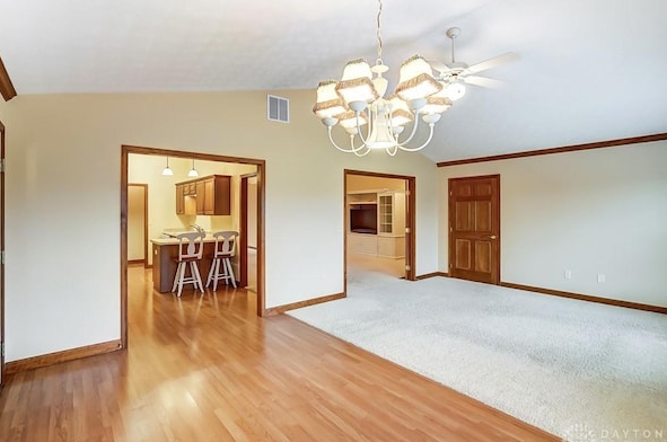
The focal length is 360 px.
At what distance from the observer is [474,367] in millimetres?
3142

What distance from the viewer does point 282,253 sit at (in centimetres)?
479

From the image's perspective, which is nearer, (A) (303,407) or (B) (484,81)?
(A) (303,407)

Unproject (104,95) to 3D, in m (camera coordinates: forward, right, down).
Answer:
(3.36, -2.21, -1.22)

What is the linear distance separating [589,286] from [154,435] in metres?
6.06

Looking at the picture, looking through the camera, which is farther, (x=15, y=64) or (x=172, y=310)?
(x=172, y=310)

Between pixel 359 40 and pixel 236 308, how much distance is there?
12.2 ft

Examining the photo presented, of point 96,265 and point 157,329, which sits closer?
point 96,265

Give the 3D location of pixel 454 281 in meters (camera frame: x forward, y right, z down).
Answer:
(6.90, 2.31, 1.16)

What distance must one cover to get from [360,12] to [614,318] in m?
4.82

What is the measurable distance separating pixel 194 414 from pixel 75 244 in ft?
6.66

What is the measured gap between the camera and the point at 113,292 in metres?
3.47

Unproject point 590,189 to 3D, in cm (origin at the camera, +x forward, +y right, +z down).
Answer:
(549, 391, -48)

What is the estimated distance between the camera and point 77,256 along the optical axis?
3.28m

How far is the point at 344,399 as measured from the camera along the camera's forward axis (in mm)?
2612

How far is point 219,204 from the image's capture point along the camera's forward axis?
22.5 ft

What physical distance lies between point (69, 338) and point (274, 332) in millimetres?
1945

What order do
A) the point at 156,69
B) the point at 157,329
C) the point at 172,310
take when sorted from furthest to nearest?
the point at 172,310, the point at 157,329, the point at 156,69

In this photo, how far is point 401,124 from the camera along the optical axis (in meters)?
3.05

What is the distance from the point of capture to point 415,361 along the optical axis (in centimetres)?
325

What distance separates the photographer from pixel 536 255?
612 centimetres

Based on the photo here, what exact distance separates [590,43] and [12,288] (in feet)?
18.3

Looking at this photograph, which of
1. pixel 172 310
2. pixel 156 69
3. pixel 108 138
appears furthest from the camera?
pixel 172 310
